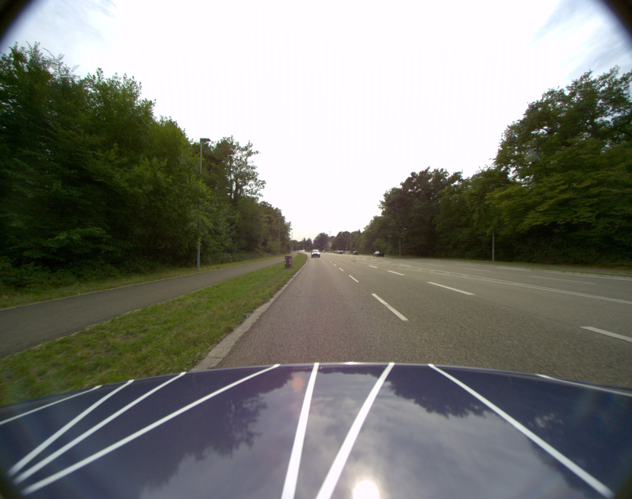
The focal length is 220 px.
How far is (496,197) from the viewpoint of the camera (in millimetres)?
26210

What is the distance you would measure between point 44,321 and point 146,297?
2.56 metres

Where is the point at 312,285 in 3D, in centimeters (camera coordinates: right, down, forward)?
(-21, 159, 1042)

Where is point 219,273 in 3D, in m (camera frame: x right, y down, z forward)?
(-6.43, 1.42, 14.56)

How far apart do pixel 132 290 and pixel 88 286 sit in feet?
5.25

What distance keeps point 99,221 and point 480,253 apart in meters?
42.6

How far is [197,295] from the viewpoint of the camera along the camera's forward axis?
26.5 feet

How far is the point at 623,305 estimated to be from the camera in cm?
657

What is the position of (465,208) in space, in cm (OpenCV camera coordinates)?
(2294, -667, 3428)

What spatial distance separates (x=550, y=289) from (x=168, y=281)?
16972 mm

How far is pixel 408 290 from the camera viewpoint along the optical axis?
30.5ft

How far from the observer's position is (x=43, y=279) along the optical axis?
7.21 meters

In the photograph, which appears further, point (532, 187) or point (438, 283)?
point (532, 187)

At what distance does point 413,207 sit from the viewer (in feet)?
142

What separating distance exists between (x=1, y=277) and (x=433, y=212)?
5395 cm

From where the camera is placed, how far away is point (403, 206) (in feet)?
156

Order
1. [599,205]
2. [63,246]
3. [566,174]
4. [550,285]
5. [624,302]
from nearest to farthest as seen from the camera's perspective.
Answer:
[624,302] → [63,246] → [550,285] → [599,205] → [566,174]

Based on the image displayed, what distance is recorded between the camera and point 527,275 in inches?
559

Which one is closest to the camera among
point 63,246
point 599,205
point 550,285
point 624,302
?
point 624,302

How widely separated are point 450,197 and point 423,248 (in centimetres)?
2145

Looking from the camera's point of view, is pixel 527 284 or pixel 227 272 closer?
pixel 527 284

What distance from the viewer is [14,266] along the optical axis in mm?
6888

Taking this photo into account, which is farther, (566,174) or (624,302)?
(566,174)
